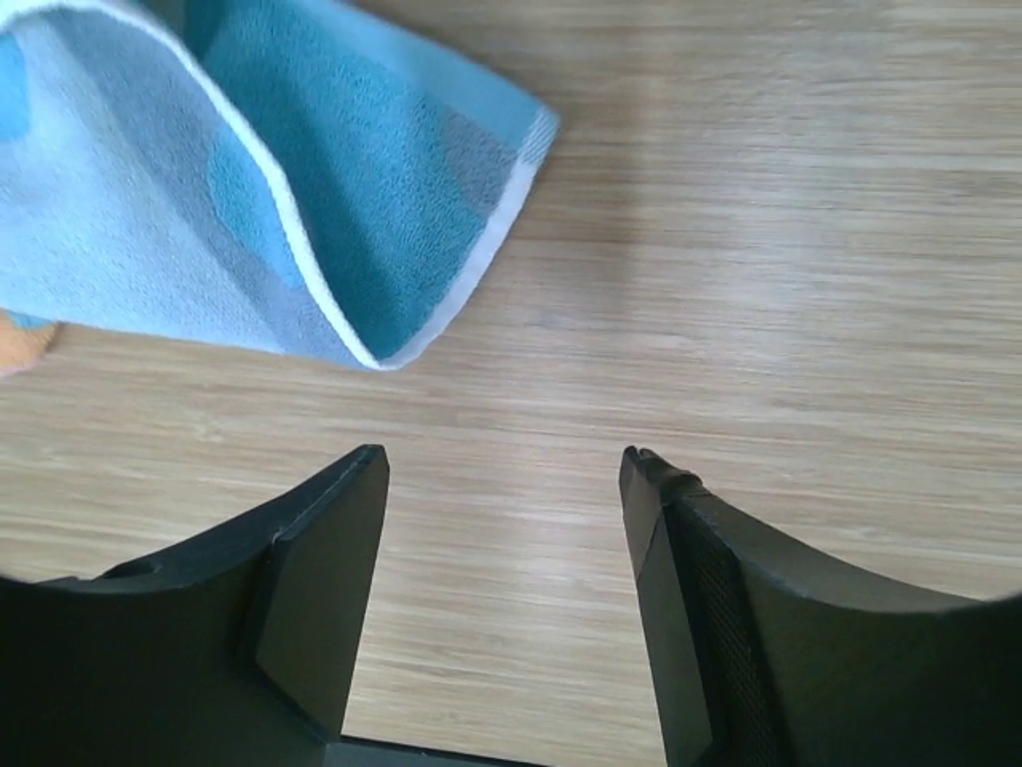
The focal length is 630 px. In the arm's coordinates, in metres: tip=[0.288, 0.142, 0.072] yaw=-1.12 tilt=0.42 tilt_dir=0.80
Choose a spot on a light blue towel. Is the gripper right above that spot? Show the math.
Light blue towel: at (214, 235)
Where the gripper would land: (533, 353)
Error right in the image ≈ -0.087 m
Error up in the image ≈ 0.041 m
Image right, in the arm's axes = (cos(yaw), sin(yaw)) = (cos(-1.12), sin(-1.12)) = (0.436, -0.900)
Image up, in the arm's axes = (-sin(yaw), cos(yaw)) = (0.900, 0.436)
Move = error right * image right + error up * image up = -0.087 * (0.436, -0.900) + 0.041 * (0.900, 0.436) = (-0.001, 0.096) m
Target = tip + move = (0.288, 0.142) + (-0.001, 0.096) = (0.287, 0.238) m
Length of the move = sqrt((-0.001)^2 + 0.096^2) = 0.096 m
Lined up (within 0.02 m)? 0.096 >= 0.02, so no
